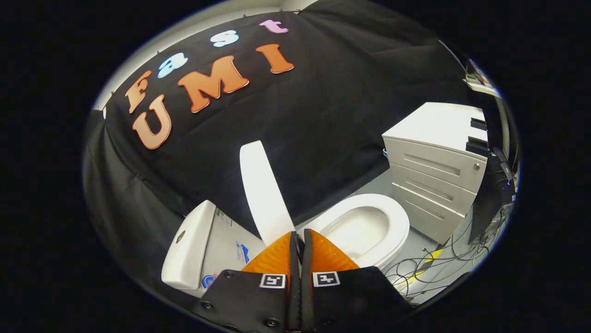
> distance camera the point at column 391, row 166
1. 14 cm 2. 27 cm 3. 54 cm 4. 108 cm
3.
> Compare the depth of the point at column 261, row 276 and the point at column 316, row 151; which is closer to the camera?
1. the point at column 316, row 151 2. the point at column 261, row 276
2.
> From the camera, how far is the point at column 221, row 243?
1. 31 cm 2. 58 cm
1.
